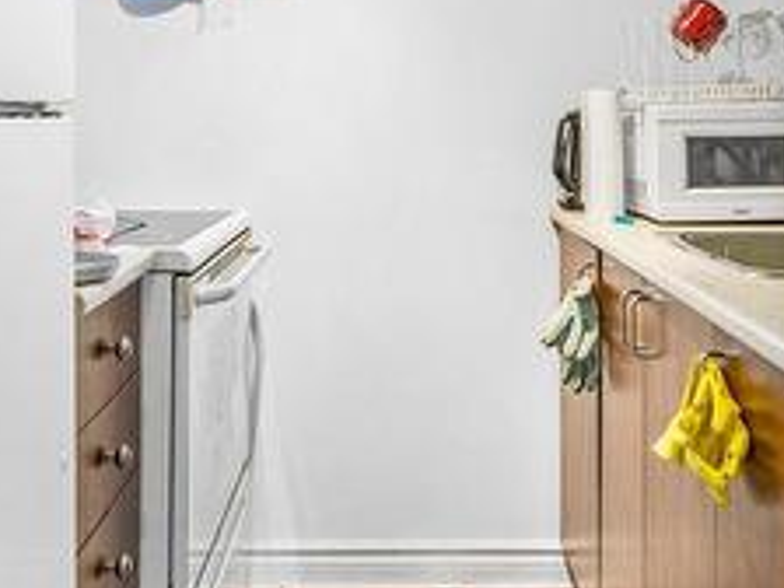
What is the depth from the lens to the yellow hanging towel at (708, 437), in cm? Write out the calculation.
Edge pixels: (724, 356), (670, 464)
Physical span across the view ≈ 15.0 cm
Apparent span = sqrt((724 - 670)^2 + (464 - 356)^2) = 121 px
Focal length ≈ 1260 px
Distance from the camera = focal length * physical span / apparent span = 1260 * 15.0 / 121 = 156.2 cm
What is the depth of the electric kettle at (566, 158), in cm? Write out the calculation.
Edge pixels: (566, 111), (566, 208)
Physical span across the view ≈ 25.1 cm
Apparent span = 208 - 111 = 97 px
Distance from the camera = focal length * physical span / apparent span = 1260 * 25.1 / 97 = 326.0 cm
